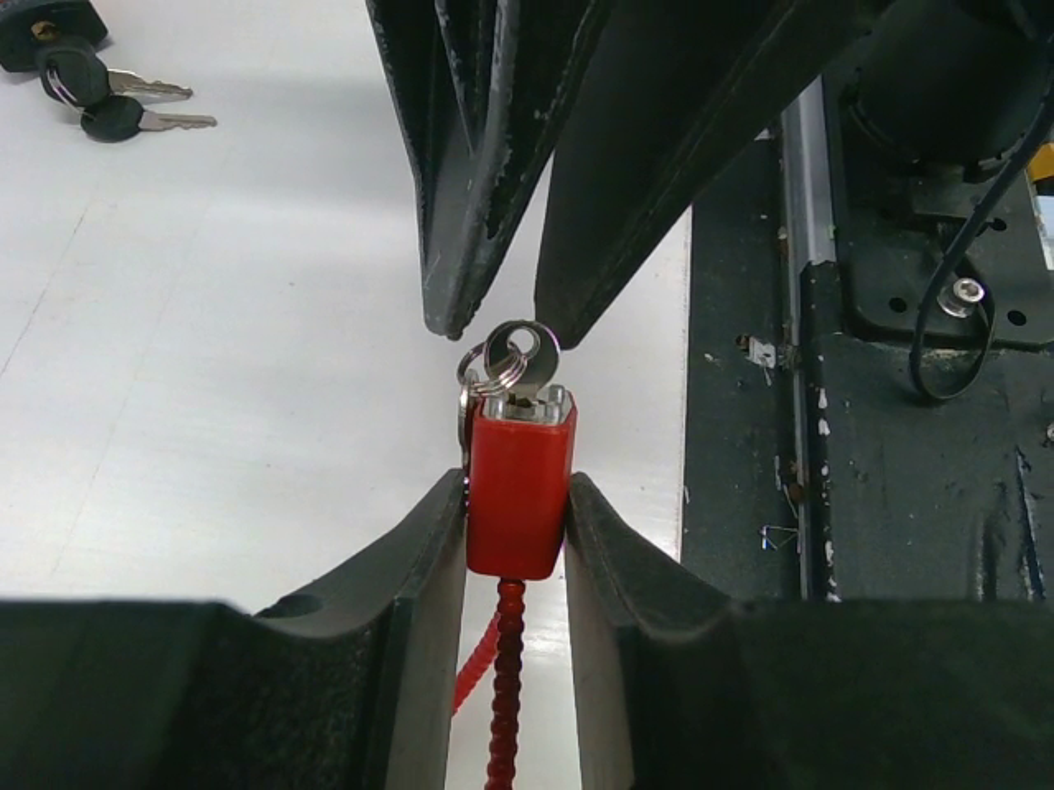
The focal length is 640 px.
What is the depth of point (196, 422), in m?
0.214
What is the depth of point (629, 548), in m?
0.098
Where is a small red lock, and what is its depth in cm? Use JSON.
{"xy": [521, 456], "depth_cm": 11.2}
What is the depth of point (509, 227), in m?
0.101
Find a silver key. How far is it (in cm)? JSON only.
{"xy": [122, 81], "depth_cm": 26.8}
